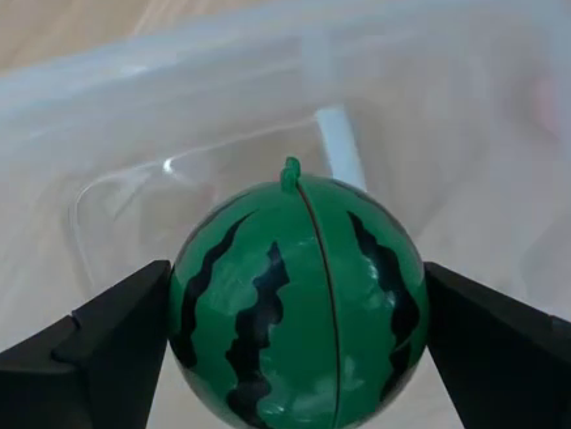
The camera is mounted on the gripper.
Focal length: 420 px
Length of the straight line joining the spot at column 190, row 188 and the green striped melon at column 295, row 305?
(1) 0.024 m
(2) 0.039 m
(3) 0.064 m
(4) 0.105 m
4
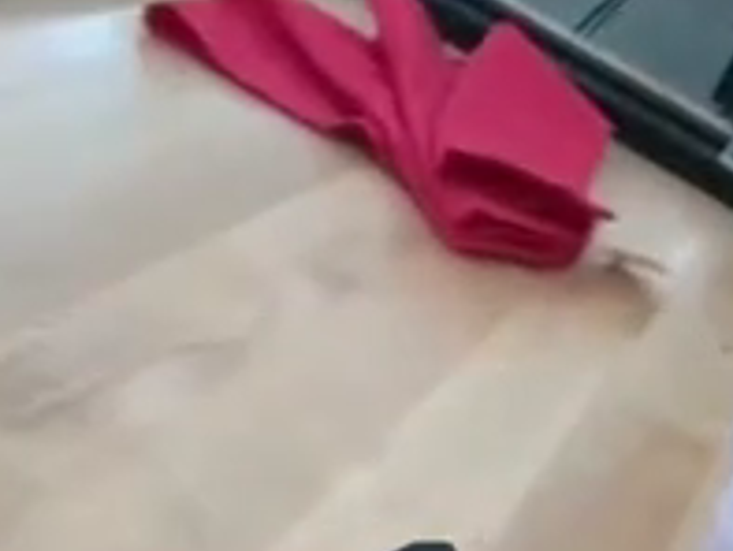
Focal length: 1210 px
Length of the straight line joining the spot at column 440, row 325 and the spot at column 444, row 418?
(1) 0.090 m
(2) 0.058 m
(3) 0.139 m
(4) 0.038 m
2
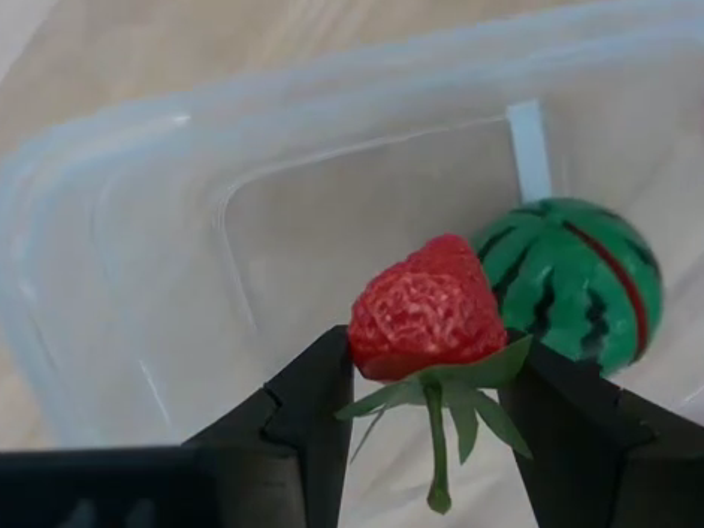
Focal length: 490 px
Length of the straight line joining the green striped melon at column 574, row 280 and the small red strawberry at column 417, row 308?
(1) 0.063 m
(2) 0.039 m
1
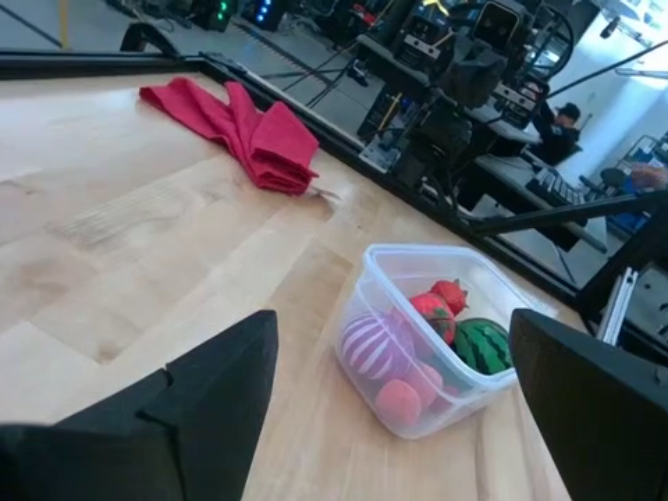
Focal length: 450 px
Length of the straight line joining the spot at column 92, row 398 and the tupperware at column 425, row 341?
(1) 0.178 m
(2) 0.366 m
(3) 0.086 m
1
